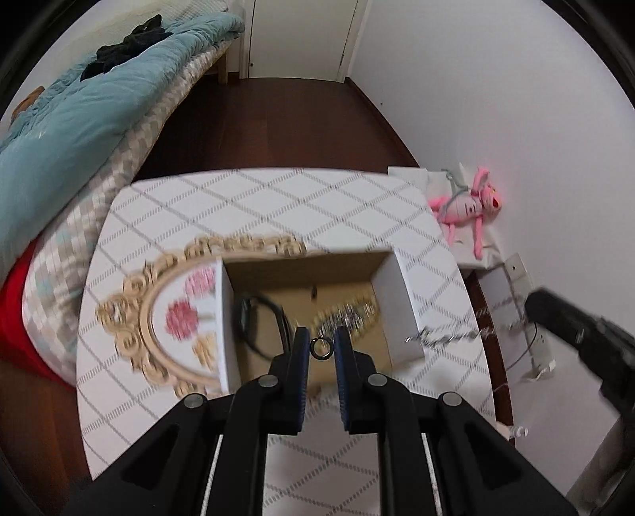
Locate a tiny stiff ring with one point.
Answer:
(320, 347)

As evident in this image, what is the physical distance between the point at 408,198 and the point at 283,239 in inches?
9.34

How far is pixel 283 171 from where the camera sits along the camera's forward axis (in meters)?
0.374

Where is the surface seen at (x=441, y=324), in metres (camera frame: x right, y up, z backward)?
(0.165, -0.074, -0.295)

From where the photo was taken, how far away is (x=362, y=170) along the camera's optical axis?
1123 millimetres

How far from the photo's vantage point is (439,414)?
0.064 metres

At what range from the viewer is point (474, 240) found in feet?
2.383

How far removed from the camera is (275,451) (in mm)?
194

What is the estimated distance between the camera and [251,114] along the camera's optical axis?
1224mm

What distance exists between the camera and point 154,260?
10.40 inches

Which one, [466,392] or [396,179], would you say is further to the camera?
[396,179]

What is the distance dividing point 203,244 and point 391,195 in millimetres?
308

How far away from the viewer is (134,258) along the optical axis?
0.259m

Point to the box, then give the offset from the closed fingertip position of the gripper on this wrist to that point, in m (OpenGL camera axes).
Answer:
(401, 302), offset (0.083, 0.002, -0.107)

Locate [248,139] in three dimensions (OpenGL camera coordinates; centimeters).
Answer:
(-37.1, 67.1, -109.3)

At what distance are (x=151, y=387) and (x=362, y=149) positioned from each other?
4.468ft

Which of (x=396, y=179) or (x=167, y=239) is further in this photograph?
(x=396, y=179)

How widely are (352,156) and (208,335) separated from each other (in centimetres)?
117.9

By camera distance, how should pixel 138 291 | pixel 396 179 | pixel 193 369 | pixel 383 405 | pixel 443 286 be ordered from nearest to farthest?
pixel 383 405 < pixel 193 369 < pixel 138 291 < pixel 443 286 < pixel 396 179
